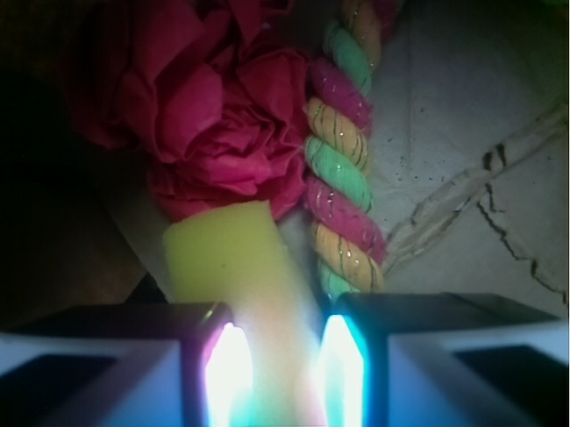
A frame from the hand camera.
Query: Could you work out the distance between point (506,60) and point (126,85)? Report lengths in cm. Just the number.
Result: 11.2
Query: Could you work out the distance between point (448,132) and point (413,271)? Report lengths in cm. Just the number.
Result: 4.4
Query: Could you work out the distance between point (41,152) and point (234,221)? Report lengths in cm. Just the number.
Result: 7.9
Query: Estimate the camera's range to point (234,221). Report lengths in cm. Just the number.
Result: 7.8
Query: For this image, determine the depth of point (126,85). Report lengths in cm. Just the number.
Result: 6.7
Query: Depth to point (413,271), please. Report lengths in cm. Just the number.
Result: 8.6
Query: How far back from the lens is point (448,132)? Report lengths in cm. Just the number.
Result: 8.7
